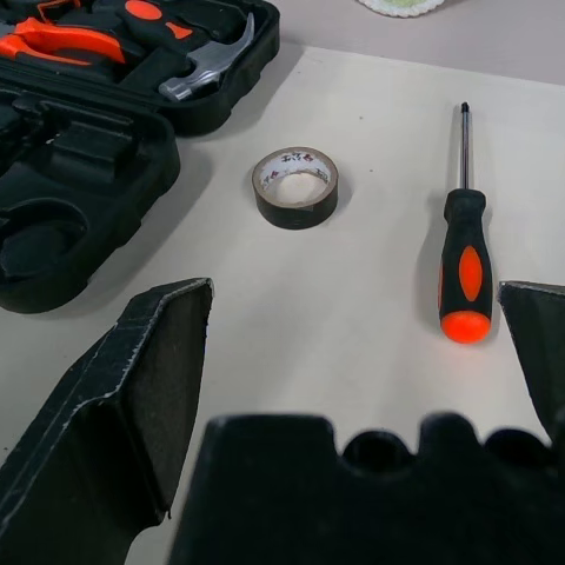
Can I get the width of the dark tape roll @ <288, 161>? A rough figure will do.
About 0.05 m.

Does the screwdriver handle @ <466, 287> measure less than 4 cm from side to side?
Yep

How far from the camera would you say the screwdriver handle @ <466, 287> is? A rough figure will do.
Close to 0.21 m.

